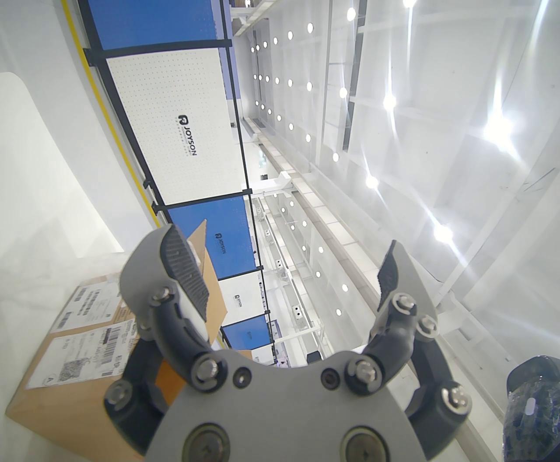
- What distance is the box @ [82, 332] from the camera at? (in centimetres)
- 27.1 centimetres.
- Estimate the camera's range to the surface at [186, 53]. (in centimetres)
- 172.0 centimetres.
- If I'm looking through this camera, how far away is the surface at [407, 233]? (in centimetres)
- 521.7 centimetres.
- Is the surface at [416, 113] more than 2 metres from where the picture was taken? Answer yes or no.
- Yes.
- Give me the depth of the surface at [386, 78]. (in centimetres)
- 465.3 centimetres.
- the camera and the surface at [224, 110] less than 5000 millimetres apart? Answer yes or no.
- Yes.
